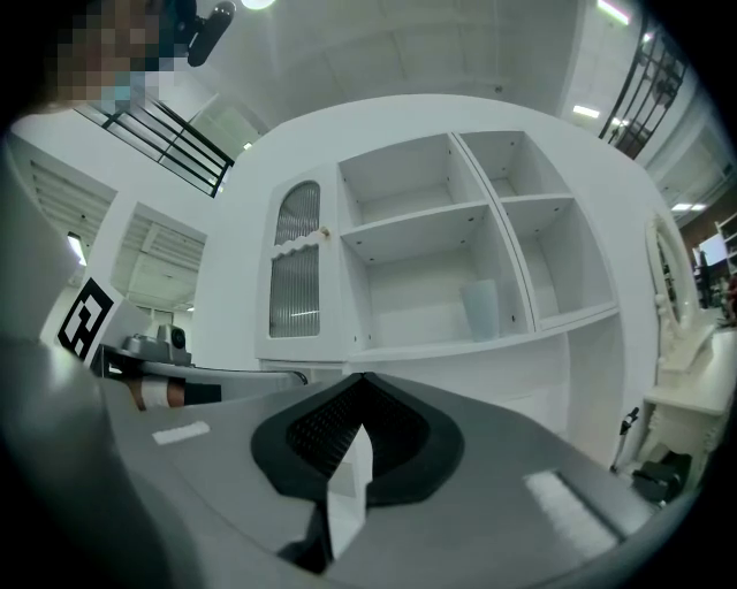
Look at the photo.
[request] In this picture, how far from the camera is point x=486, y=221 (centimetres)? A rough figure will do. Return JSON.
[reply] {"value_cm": 38}
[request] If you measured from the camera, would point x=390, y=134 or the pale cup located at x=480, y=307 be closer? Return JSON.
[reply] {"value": "pale cup located at x=480, y=307"}
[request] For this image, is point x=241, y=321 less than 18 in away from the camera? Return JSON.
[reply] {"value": false}
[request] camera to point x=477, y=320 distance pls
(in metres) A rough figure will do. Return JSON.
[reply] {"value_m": 0.33}
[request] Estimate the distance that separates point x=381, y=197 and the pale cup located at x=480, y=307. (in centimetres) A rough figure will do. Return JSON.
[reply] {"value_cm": 62}
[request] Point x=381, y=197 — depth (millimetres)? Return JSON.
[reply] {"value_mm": 706}
